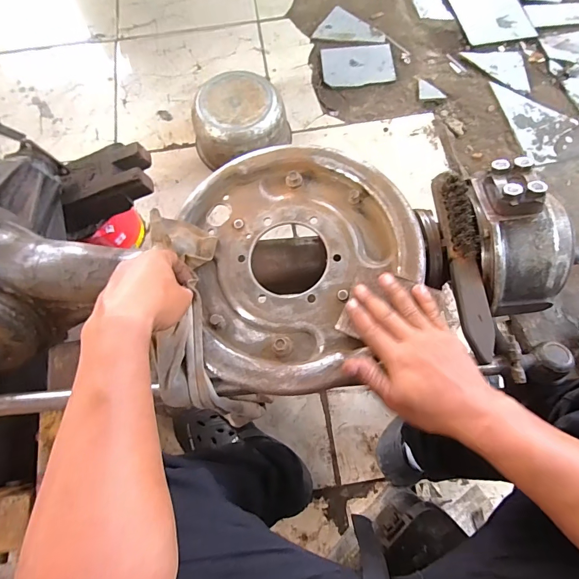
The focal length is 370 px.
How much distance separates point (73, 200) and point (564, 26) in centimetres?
130.5

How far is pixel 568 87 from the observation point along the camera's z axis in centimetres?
93.0

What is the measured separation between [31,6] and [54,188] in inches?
36.18

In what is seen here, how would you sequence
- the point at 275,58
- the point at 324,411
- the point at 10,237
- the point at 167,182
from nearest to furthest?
the point at 10,237
the point at 324,411
the point at 167,182
the point at 275,58

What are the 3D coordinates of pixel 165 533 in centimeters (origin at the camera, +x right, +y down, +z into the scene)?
(-8.2, 16.2, 25.4)

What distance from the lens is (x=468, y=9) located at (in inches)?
40.64

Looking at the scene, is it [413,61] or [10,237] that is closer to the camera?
[10,237]

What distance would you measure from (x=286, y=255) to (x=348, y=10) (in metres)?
0.968

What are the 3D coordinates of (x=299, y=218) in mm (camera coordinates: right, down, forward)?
(13, -87, 457)

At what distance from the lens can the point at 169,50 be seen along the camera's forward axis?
1.030m

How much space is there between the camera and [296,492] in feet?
1.975

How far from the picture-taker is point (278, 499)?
21.57 inches

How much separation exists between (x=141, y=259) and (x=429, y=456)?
519 mm

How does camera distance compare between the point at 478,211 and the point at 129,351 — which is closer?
the point at 129,351

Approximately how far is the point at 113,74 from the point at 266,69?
16.27 inches

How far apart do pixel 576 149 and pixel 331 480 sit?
92.7cm

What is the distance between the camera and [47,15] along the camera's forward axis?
1103 millimetres

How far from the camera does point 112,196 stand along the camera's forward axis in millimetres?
674

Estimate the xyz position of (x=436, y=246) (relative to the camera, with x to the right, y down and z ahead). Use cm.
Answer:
(17.7, -5.2, 44.3)

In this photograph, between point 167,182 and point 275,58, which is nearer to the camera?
point 167,182

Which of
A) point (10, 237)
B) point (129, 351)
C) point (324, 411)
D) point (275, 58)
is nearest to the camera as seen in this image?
point (129, 351)

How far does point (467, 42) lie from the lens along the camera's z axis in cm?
99.0

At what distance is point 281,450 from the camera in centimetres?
59.6
